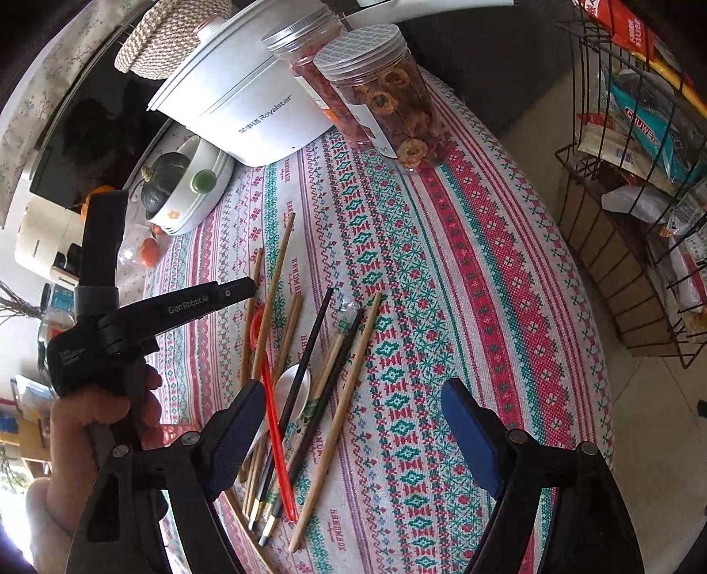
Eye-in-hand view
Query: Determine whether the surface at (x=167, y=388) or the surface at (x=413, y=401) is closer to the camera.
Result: The surface at (x=413, y=401).
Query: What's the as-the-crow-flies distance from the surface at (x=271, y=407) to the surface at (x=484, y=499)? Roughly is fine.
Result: 17 centimetres.
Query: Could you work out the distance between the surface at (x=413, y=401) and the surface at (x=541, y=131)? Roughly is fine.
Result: 65 centimetres.
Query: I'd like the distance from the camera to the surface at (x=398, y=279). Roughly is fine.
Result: 19 centimetres.
